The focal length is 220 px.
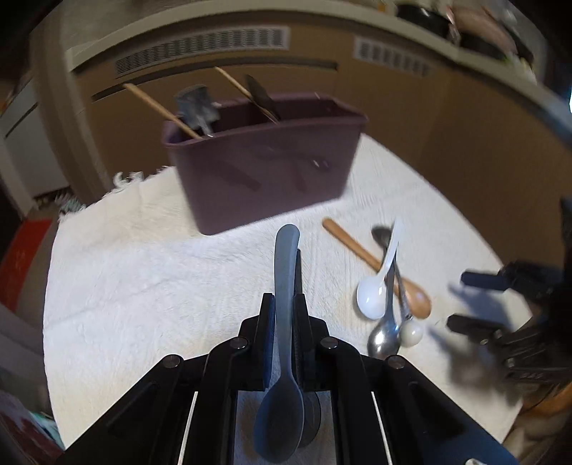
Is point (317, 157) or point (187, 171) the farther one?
point (317, 157)

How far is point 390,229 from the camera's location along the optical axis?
237mm

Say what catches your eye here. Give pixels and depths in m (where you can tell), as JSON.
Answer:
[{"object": "grey spoon", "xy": [282, 322]}, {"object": "maroon holder", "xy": [265, 175], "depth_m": 0.188}]

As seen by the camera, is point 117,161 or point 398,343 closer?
point 398,343

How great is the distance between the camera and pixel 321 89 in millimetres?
558

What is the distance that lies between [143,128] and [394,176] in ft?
2.709

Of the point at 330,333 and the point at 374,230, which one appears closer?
the point at 330,333

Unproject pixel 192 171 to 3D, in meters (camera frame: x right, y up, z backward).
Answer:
(-0.072, 0.056, -0.154)

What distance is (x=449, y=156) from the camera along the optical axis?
0.584m

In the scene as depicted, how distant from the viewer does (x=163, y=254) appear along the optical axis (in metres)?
0.198

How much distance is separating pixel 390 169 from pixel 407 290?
224mm

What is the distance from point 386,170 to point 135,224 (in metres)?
0.368

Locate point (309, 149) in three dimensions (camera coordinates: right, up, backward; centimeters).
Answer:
(2.2, 8.4, -18.4)

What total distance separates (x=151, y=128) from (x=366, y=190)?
2.528 feet

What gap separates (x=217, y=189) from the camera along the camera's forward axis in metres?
0.177

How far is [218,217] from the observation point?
0.204 metres

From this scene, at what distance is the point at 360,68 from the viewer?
1.608 feet

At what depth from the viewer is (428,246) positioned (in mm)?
226
